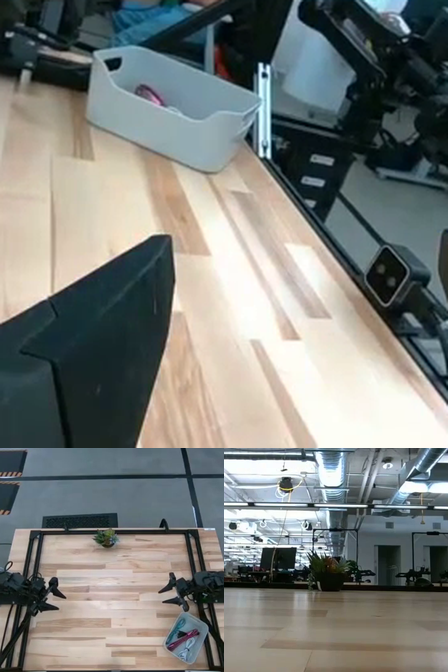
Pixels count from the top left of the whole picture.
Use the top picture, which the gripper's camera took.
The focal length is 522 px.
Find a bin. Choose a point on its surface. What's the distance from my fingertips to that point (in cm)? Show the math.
Where the fingertips would meet: pixel (307, 254), depth ≈ 11.0 cm
Bin: pixel (177, 124), depth ≈ 57.2 cm
Ahead = object depth − fingertip depth = 57.2 − 11.0 = 46.2 cm
Right of the fingertips ≈ -10.0 cm
Down from the fingertips ≈ -6.3 cm
Straight-line distance = √(ahead² + right² + down²) = √(46.2² + (-10.0)² + (-6.3)²) = 47.7 cm
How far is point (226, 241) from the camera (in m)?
0.49
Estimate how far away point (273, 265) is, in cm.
47.7
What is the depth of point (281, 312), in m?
0.42
